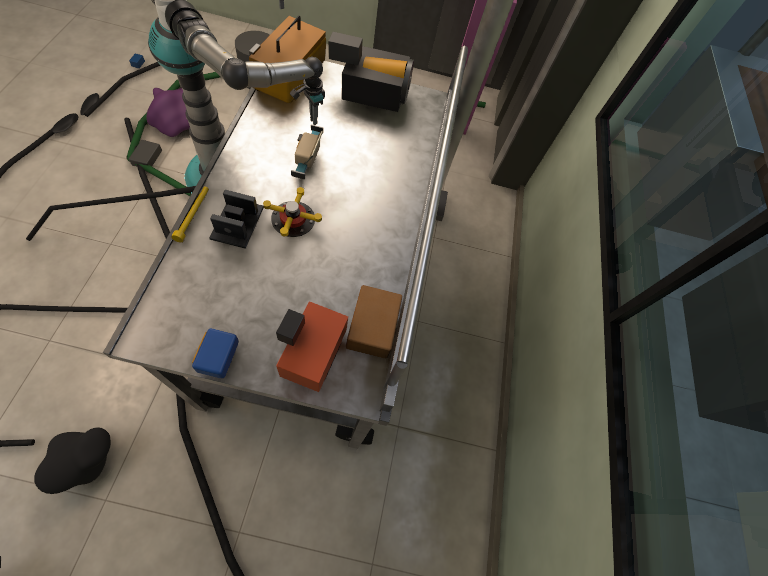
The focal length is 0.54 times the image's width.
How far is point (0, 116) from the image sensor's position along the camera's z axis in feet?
8.913

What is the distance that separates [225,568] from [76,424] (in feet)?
3.129

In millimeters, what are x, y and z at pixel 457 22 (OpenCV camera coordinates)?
(531, -1916, 3072)

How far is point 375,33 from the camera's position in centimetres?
330.2

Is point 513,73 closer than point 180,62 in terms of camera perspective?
No

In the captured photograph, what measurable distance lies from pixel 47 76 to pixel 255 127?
2.268m

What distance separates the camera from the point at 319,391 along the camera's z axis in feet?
4.269

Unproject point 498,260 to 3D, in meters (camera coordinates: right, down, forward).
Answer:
(0.730, -0.175, 2.714)

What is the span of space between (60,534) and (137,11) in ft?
11.875

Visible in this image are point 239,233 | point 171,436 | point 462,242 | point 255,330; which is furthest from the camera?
point 462,242

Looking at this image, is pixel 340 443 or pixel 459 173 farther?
pixel 459 173

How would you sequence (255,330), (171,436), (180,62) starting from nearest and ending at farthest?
1. (255,330)
2. (180,62)
3. (171,436)

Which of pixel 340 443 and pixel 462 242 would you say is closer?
pixel 340 443

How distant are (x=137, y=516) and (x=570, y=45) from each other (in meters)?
2.968

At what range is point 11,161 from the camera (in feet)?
8.351

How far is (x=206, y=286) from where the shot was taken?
4.623 feet

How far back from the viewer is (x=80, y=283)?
7.499 ft

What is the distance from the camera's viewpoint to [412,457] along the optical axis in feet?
6.903

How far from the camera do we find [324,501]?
6.449ft

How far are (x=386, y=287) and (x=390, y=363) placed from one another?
0.954 feet

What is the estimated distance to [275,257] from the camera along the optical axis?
149.3 cm

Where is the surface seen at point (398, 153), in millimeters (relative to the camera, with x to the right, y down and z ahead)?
(61, -568, 1796)

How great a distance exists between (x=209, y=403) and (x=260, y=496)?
484 millimetres
